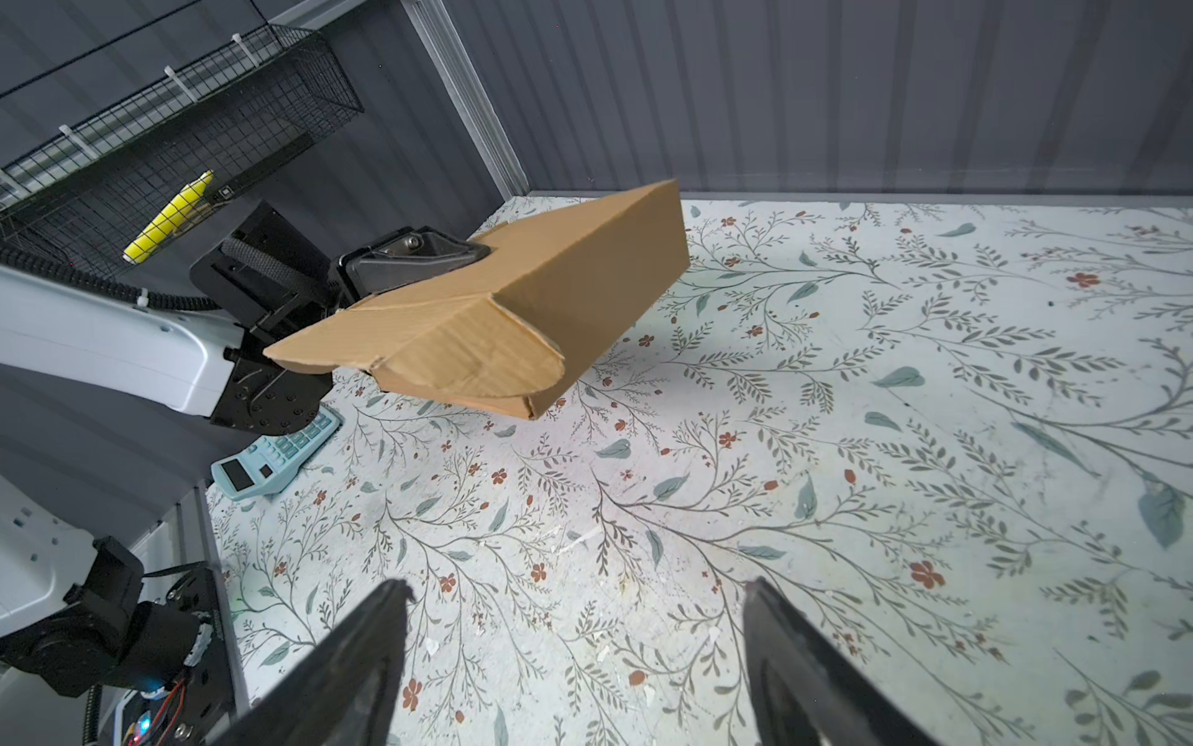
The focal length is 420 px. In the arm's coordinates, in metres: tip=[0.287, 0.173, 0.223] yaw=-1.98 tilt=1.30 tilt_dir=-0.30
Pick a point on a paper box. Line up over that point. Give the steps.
Paper box: at (581, 277)
Spot straight below the gripper: (715, 739)
Offset right in the image: about 0.005 m, after correcting for the viewing angle (in raw pixels, the point is left of the landing spot)
Offset up in the image: about 0.126 m
Image right, in the arm's axes = (cos(yaw), sin(yaw)) = (cos(-1.98), sin(-1.98)) = (-0.398, -0.917)
Image up, in the arm's axes = (-sin(yaw), cos(yaw)) = (0.917, -0.398)
Move = offset right * image right + offset up * image up = 0.005 * (-0.398, -0.917) + 0.126 * (0.917, -0.398) = (0.114, -0.055) m
Goal = tip + move = (0.287, 0.173) + (0.114, -0.055) = (0.401, 0.118) m
Length of the move = sqrt(0.114^2 + (-0.055)^2) = 0.127 m
Lined up before moving (within 0.02 m)? 0.127 >= 0.02, so no
